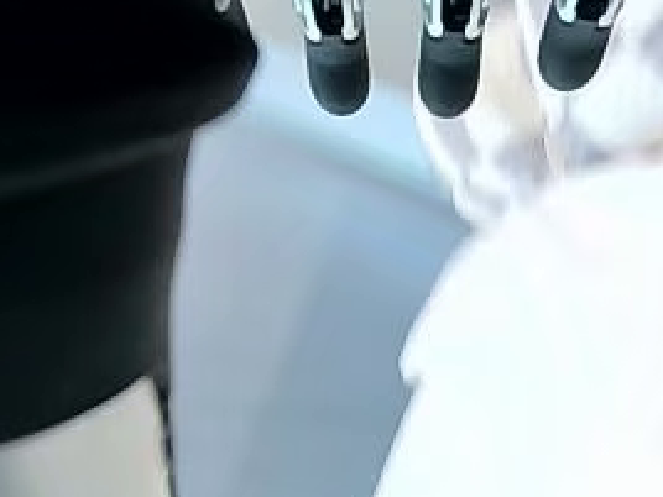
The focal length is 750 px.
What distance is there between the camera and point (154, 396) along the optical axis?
0.075 meters

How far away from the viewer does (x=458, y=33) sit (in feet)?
0.630

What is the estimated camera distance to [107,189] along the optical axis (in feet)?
0.194

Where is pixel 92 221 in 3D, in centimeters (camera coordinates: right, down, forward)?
(-1.8, -0.2, 5.9)

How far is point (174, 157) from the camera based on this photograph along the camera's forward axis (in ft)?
0.205

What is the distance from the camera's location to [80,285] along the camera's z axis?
0.061 metres

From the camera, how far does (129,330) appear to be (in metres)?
0.066

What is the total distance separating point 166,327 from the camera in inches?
2.86

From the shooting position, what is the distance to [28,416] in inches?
2.54

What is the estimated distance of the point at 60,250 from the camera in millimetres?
59
